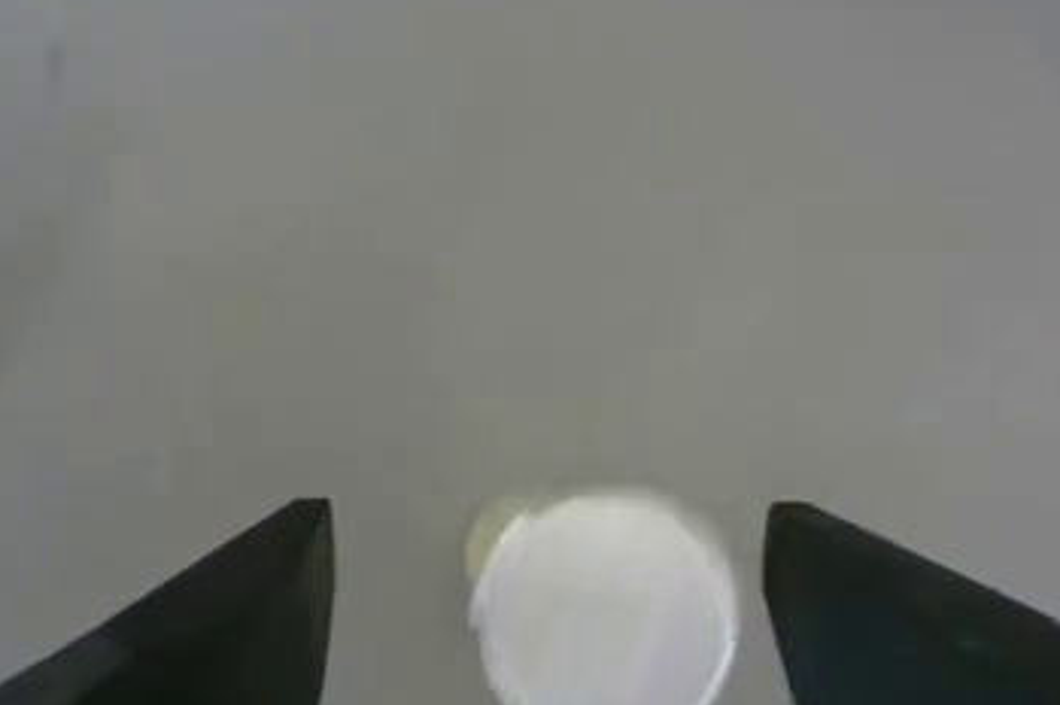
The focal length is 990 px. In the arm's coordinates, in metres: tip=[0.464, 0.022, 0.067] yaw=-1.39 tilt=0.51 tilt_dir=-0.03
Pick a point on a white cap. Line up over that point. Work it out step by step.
White cap: at (602, 621)
Spot straight below the gripper: (554, 543)
Error right in the image ~ 0.004 m
Error up in the image ~ -0.008 m
Image right, in the arm's axes = (cos(yaw), sin(yaw)) = (cos(-1.39), sin(-1.39)) = (0.180, -0.984)
Image up, in the arm's axes = (-sin(yaw), cos(yaw)) = (0.984, 0.180)
Move = error right * image right + error up * image up = 0.004 * (0.180, -0.984) + (-0.008) * (0.984, 0.180) = (-0.007, -0.005) m
Target = tip + move = (0.464, 0.022) + (-0.007, -0.005) = (0.457, 0.017) m
Distance to move = sqrt((-0.007)**2 + (-0.005)**2) = 0.009 m
Lined up to begin with (within 0.02 m)? 0.009 < 0.02, so yes
